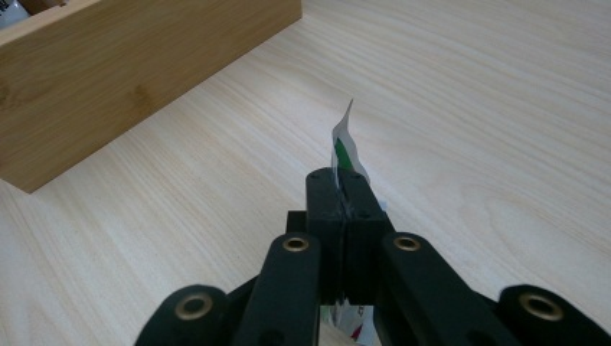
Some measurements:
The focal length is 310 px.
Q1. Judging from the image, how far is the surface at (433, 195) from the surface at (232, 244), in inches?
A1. Just about 4.3 inches.

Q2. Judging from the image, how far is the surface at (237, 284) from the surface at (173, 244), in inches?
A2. Just about 1.6 inches.

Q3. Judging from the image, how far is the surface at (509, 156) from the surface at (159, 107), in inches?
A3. Just about 8.7 inches.

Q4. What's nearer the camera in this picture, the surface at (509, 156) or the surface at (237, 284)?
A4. The surface at (237, 284), by the look of it.

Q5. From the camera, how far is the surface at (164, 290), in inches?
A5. 5.8 inches, roughly.

